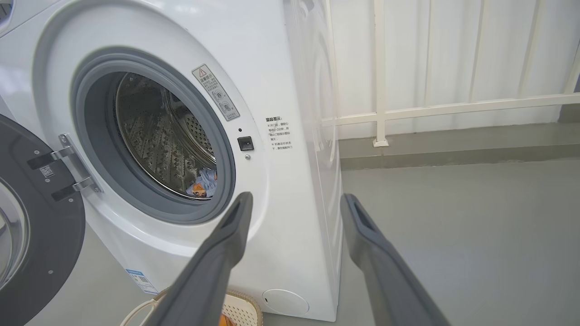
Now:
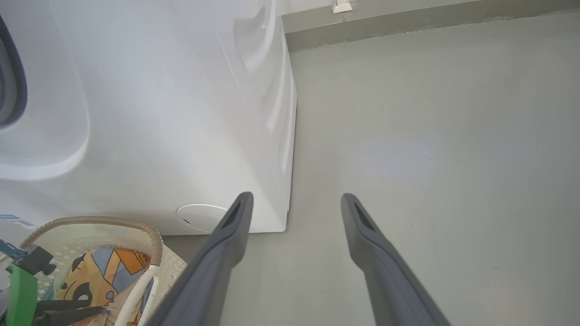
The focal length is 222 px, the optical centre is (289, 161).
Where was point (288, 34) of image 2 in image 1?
[341, 159]
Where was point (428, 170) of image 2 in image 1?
[448, 289]
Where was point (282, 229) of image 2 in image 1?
[334, 319]
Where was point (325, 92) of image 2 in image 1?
[366, 209]
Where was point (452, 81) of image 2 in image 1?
[470, 214]
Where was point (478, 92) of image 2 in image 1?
[491, 227]
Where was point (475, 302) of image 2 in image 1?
out of view
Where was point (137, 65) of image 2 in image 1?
[292, 222]
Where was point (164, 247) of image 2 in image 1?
[260, 316]
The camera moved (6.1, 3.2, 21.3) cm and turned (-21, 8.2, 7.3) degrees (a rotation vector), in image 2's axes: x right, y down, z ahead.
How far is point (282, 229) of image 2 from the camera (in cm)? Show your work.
In image 1: (334, 319)
Lens distortion: small
Corrected for the turn = (334, 319) rotated by (21, -8.2, -7.3) degrees = (309, 213)
Disparity in x = 309 - 282 = 27 px
Pixels from centre = 309 - 289 = 20 px
Depth = (focal length * move right - pixels from centre * move ahead) / disparity = (222 * 6.1 - 20 * 21.3) / 27 = (1354.2 - 426) / 27 = 928.2 / 27 = 34.4 cm
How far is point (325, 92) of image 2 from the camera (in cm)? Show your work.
In image 1: (366, 209)
Lens distortion: small
Corrected for the turn = (366, 209) rotated by (21, -8.2, -7.3) degrees = (332, 119)
Disparity in y = 119 - 92 = 27 px
Pixels from centre = 119 - 161 = -42 px
Depth = (focal length * move down - pixels from centre * move ahead) / disparity = (222 * 3.2 - (-42) * 21.3) / 27 = (710.4 - (-894.6)) / 27 = 1605 / 27 = 59.4 cm
